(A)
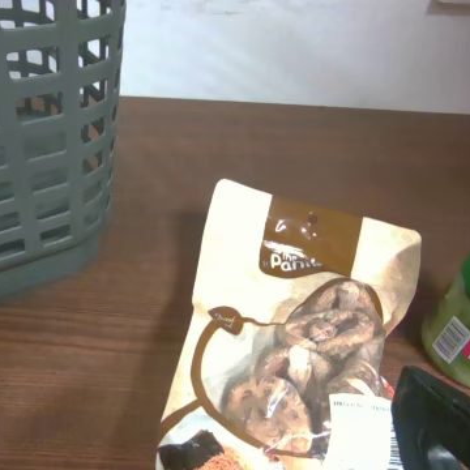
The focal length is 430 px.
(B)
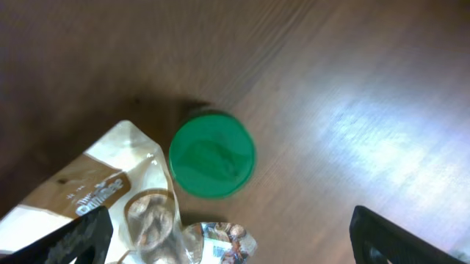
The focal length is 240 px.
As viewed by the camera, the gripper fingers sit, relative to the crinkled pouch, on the right.
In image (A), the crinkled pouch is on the right.
